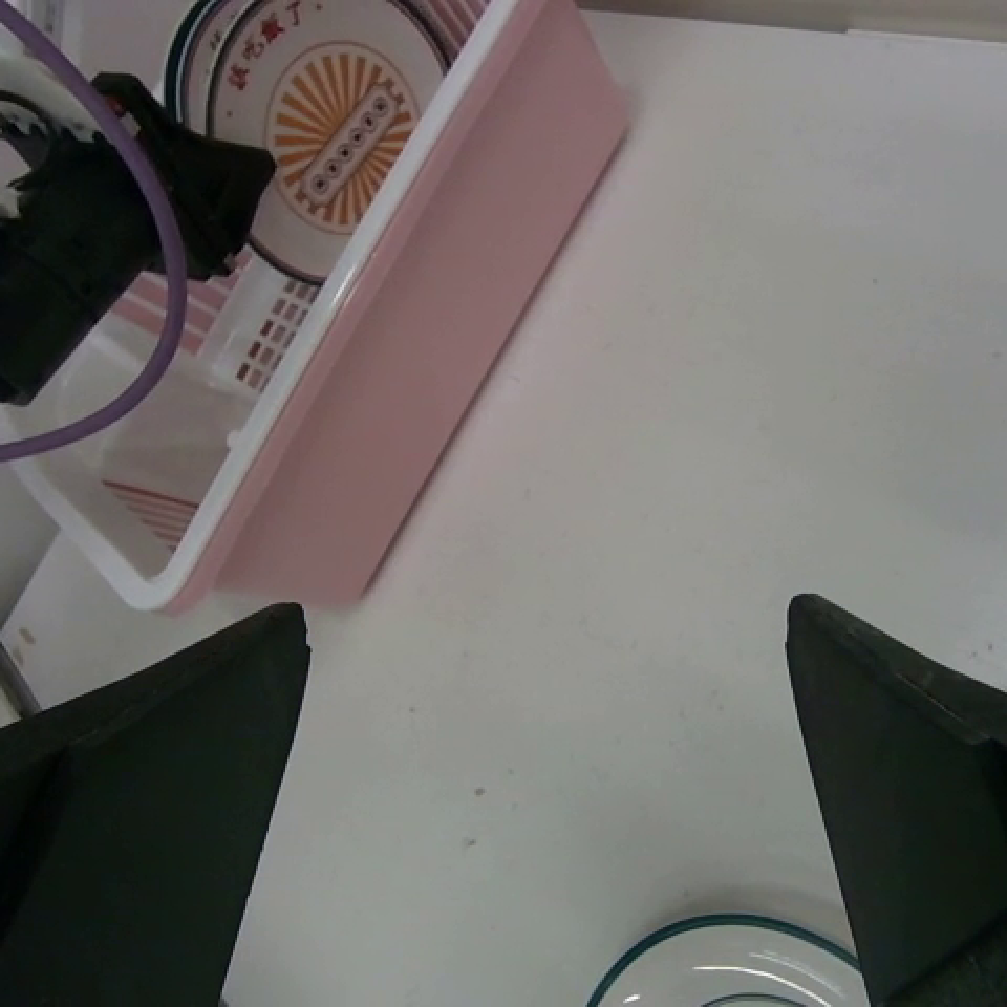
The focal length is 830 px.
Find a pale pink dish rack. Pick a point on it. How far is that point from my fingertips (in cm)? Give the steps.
Where the fingertips would meet: at (545, 617), depth ≈ 14.9 cm
Pale pink dish rack: at (269, 483), depth ≈ 42.7 cm
Ahead = object depth − fingertip depth = 42.7 − 14.9 = 27.8 cm
Right of the fingertips ≈ -15.2 cm
Down from the fingertips ≈ -3.3 cm
Straight-line distance = √(ahead² + right² + down²) = √(27.8² + (-15.2)² + (-3.3)²) = 31.9 cm
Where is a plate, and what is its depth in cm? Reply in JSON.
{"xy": [712, 959], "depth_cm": 36.5}
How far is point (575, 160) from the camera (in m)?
0.510
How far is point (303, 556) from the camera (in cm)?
47.2
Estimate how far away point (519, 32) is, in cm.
42.1
